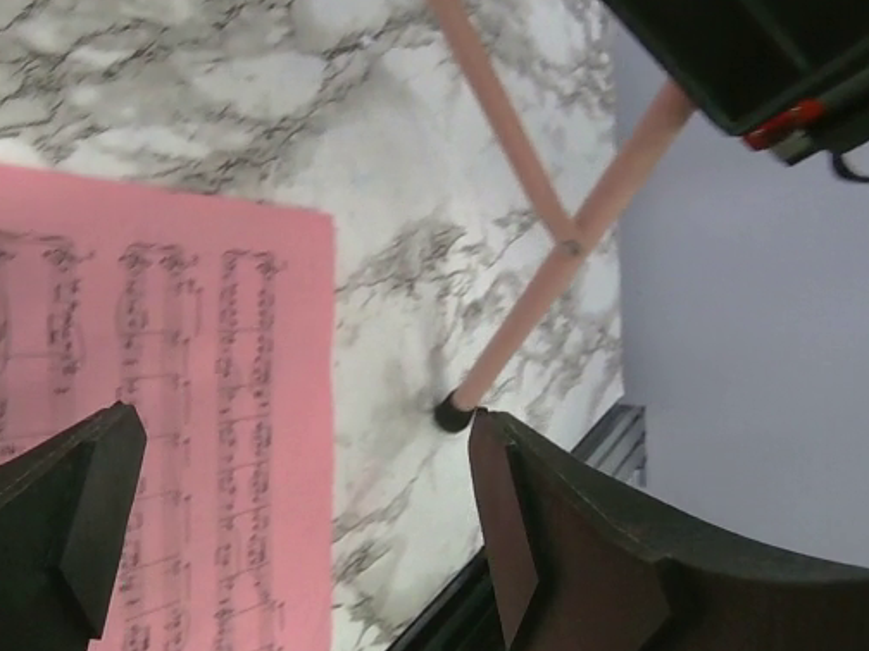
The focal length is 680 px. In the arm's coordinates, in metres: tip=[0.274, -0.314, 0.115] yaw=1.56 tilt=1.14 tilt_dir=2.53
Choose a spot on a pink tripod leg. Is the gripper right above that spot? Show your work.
Pink tripod leg: at (630, 169)
Going straight down, the gripper lands at: (69, 397)
Gap right in the picture ≈ 0.146 m
Gap up in the picture ≈ 0.079 m
Picture right, in the arm's axes = (cos(yaw), sin(yaw)) = (cos(1.56), sin(1.56)) = (0.011, 1.000)
Picture up, in the arm's axes = (-sin(yaw), cos(yaw)) = (-1.000, 0.011)
Move = gap right × picture right + gap up × picture up = 0.146 × (0.011, 1.000) + 0.079 × (-1.000, 0.011) = (-0.077, 0.147) m
New position = tip + move = (0.274, -0.314) + (-0.077, 0.147) = (0.197, -0.167) m
Length of the move = √((-0.077)² + 0.147²) = 0.166 m
Lined up (within 0.02 m)? 0.166 ≥ 0.02, so no
